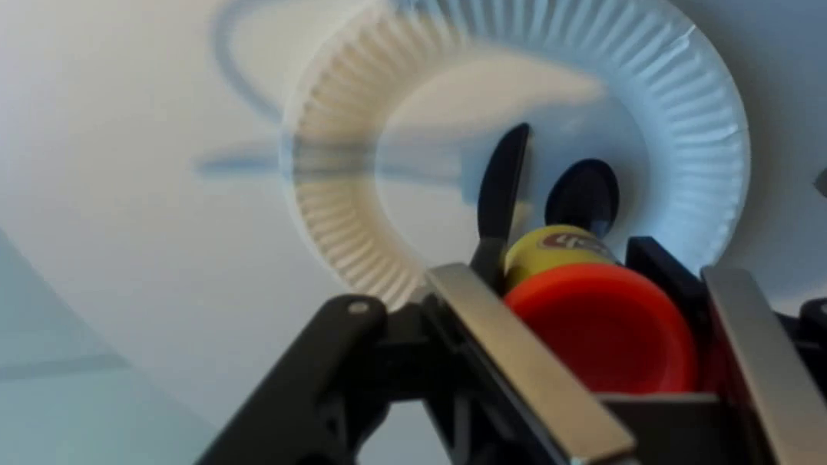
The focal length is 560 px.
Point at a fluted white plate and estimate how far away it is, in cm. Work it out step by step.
Location: (398, 120)
Endpoints: (282, 153), (739, 98)
Size in the image = sqrt((739 - 282)^2 + (153 - 98)^2) = 460 px
True size ≈ 20.9 cm
Depth = focal length * true size / size in the image = 560 * 20.9 / 460 = 25.4 cm
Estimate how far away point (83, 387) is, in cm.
99.6
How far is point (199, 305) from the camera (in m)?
0.377
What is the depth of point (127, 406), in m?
1.009
